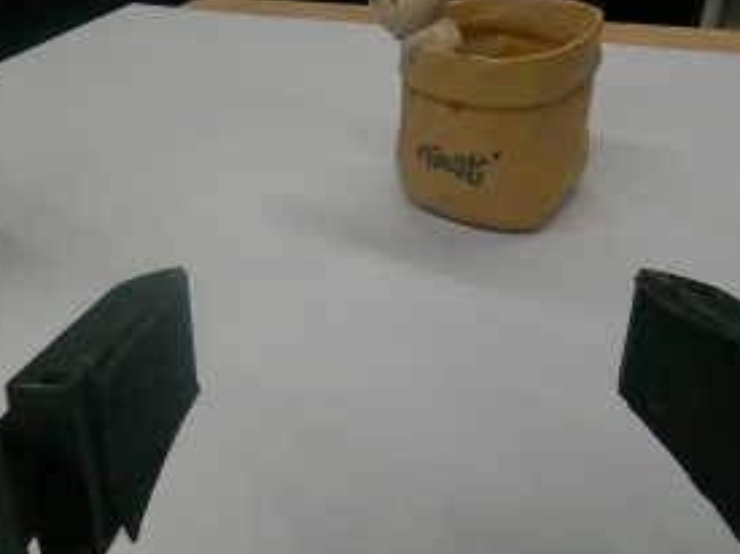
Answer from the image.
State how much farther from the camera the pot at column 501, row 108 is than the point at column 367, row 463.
3.8 cm
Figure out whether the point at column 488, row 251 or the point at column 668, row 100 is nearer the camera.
the point at column 488, row 251
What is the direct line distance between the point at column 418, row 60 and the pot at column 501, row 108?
3.7 cm
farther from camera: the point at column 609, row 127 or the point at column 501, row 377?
the point at column 609, row 127
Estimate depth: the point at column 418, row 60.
22.3 cm
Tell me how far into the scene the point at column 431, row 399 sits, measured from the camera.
19.2 cm
